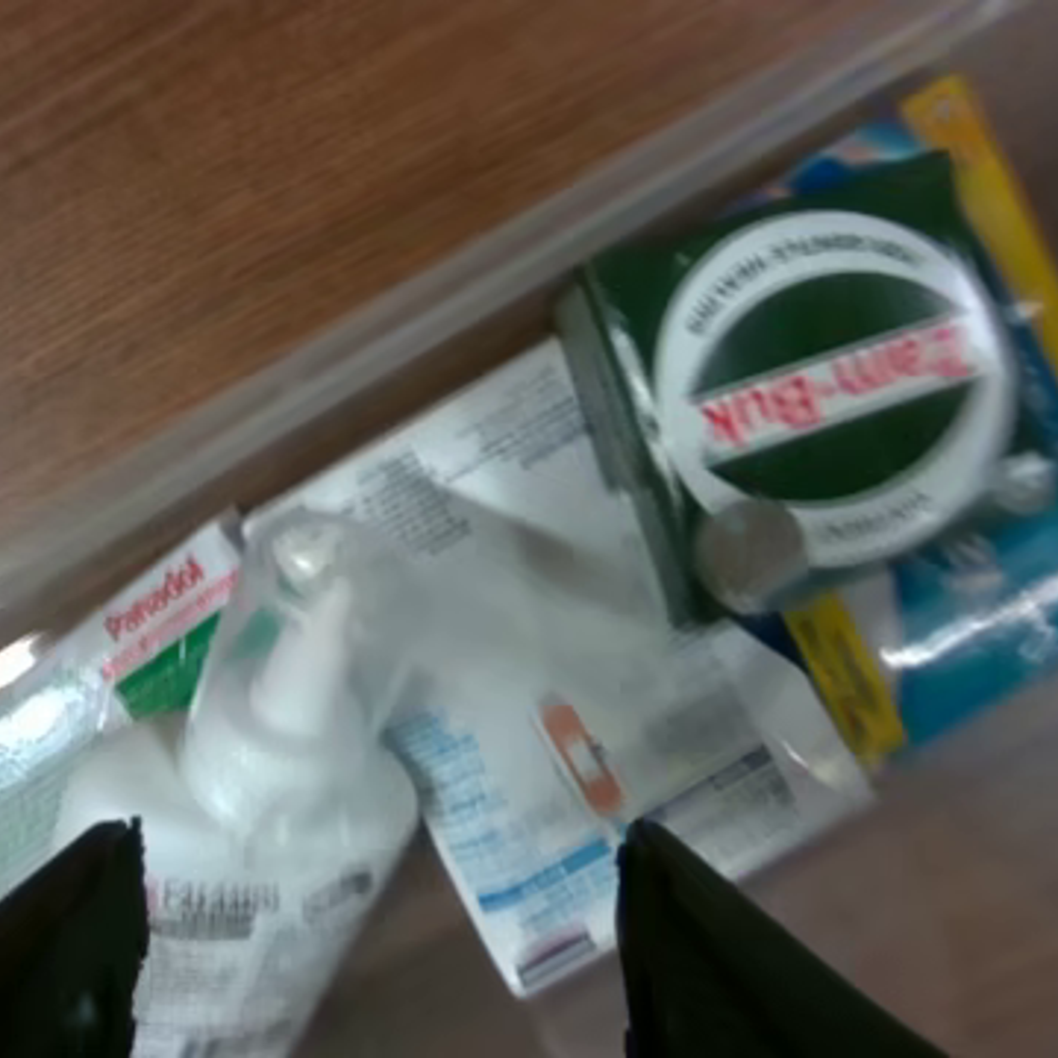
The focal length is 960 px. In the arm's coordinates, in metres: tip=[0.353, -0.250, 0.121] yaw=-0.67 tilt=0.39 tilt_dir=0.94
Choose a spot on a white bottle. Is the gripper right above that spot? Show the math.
White bottle: at (263, 789)
Going straight down, the gripper lands at: (389, 690)
Gap right in the image ~ -0.021 m
Gap up in the image ~ -0.014 m
Image right, in the arm's axes = (cos(yaw), sin(yaw)) = (cos(-0.67), sin(-0.67)) = (0.784, -0.621)
Image up, in the arm's axes = (-sin(yaw), cos(yaw)) = (0.621, 0.784)
Move = gap right * image right + gap up * image up = -0.021 * (0.784, -0.621) + (-0.014) * (0.621, 0.784) = (-0.025, 0.002) m
Goal = tip + move = (0.353, -0.250) + (-0.025, 0.002) = (0.328, -0.248) m
Length of the move = sqrt((-0.025)**2 + 0.002**2) = 0.025 m
Lined up (within 0.02 m)? 0.025 >= 0.02, so no
